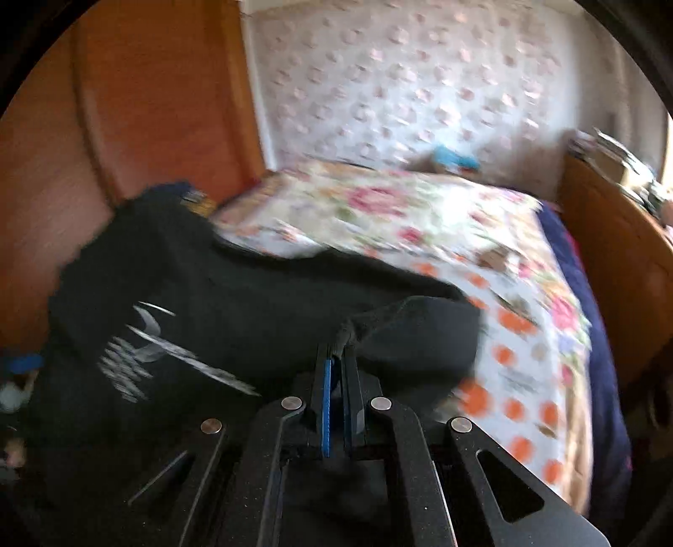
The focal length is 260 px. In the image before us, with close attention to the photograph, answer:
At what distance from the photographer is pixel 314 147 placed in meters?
1.87

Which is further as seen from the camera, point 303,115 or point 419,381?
point 303,115

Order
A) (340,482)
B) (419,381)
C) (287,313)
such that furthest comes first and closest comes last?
1. (287,313)
2. (419,381)
3. (340,482)

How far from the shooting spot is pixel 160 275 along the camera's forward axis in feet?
0.94

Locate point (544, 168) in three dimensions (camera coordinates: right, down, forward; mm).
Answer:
(1480, -855, 1290)

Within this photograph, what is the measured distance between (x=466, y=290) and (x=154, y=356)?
0.33 metres

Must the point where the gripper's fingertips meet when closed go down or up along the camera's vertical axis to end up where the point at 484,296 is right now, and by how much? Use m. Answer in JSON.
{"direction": "up", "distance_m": 0.028}

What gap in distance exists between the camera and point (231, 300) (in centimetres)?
26.8

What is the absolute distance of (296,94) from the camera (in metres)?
1.58

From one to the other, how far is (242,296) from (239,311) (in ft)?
0.07

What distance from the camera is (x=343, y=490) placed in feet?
0.42

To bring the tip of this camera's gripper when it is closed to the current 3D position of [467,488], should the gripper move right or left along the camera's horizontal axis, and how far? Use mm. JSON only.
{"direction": "right", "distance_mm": 31}

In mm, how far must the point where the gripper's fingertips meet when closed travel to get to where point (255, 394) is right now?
99

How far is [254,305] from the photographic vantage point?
0.26 meters

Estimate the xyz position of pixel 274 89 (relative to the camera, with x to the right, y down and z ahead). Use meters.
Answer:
(-0.480, -1.545, 1.582)

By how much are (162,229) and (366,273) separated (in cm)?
28.7

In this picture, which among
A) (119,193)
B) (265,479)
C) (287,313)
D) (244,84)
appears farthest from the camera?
(244,84)

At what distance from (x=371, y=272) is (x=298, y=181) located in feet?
3.36

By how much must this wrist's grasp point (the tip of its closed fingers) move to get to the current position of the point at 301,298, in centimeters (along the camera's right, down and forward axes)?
(-3.6, -2.7, 13.2)

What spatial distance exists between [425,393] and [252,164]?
1.38 metres

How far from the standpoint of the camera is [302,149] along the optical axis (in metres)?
1.90

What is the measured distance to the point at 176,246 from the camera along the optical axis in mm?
305

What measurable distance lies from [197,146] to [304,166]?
57.6 cm

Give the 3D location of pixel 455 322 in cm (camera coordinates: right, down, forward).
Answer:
(9.3, 2.6, 19.0)

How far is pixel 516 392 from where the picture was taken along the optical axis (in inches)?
6.54

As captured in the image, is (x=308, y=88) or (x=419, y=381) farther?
(x=308, y=88)

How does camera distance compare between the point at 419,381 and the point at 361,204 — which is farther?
the point at 361,204
